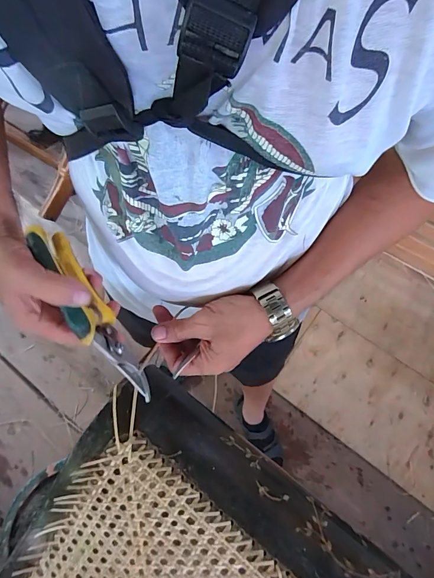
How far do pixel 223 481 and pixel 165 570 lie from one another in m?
0.100

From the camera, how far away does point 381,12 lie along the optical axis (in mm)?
145

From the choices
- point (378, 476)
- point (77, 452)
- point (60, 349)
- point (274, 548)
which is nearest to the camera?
point (274, 548)

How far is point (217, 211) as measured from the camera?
283 millimetres

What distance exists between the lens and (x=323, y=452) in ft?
3.818

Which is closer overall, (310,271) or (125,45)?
(125,45)

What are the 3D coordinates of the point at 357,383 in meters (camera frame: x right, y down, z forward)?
(0.515, 0.346, 1.255)

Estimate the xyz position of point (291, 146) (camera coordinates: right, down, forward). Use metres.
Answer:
(0.044, -0.085, 0.204)

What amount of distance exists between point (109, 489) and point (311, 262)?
31.4 centimetres

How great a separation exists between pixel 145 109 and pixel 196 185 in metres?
0.063

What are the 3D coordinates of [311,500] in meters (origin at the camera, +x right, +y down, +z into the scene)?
(0.100, 0.223, 0.361)

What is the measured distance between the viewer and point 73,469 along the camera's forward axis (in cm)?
36.8

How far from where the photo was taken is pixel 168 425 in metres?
0.376

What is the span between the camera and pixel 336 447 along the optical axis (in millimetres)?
1168

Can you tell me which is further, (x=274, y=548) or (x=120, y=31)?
(x=274, y=548)

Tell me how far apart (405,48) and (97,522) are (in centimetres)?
46.4

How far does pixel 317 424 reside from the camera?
1.193 meters

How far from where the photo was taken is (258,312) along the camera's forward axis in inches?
13.18

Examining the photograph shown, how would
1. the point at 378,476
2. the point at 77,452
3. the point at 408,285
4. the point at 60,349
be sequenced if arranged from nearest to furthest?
the point at 77,452 → the point at 378,476 → the point at 60,349 → the point at 408,285

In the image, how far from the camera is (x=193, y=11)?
14.2cm

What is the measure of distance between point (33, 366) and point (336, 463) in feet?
3.636

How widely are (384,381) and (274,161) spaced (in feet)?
4.134

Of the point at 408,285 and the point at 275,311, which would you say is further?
the point at 408,285
